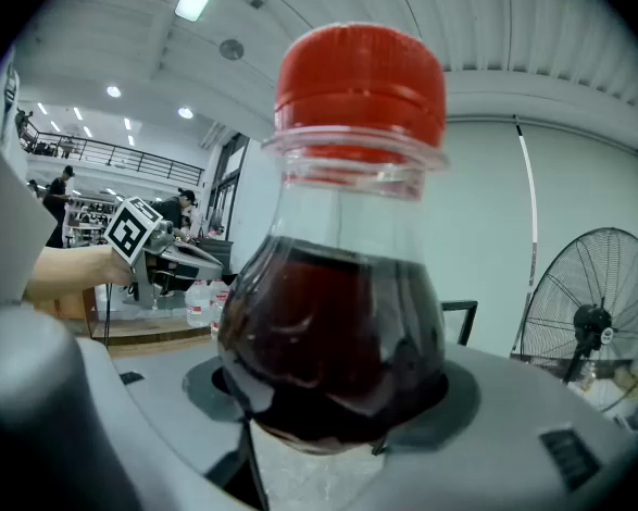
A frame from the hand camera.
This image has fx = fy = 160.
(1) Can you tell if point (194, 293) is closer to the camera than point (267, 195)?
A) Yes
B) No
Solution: A
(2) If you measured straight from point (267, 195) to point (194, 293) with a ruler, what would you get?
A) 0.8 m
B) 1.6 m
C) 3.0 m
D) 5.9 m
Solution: B
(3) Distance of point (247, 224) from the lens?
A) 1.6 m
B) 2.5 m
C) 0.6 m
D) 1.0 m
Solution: B
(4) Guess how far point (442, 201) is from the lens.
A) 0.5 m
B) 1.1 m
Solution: B
